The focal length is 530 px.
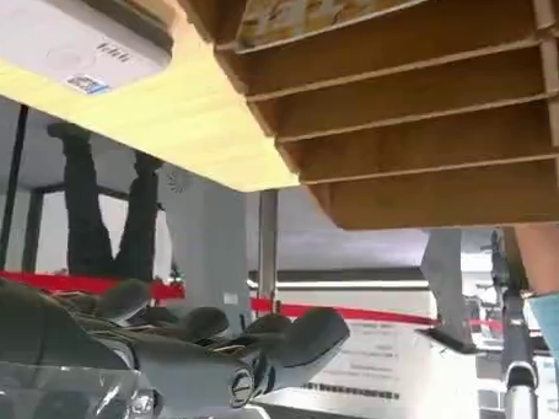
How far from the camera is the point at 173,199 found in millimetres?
1550

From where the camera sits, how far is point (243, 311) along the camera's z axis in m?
1.53

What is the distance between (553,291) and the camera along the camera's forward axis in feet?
2.69

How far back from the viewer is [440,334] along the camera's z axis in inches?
132.11

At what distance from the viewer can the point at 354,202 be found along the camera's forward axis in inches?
10.17
